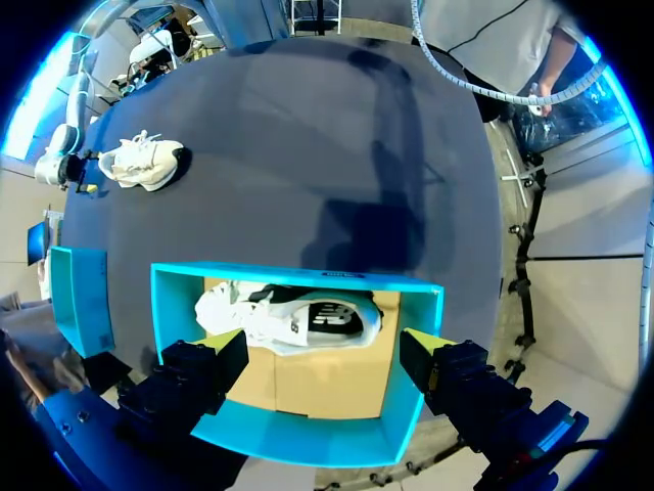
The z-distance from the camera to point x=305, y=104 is 37cm.
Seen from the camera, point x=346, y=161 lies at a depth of 36cm.
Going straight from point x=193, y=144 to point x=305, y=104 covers 26cm.
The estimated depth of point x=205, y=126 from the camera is 38cm.
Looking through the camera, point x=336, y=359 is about 35cm away.
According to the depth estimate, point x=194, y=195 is 37cm from the camera.
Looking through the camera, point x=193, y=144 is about 38cm away.
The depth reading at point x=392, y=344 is 34cm.
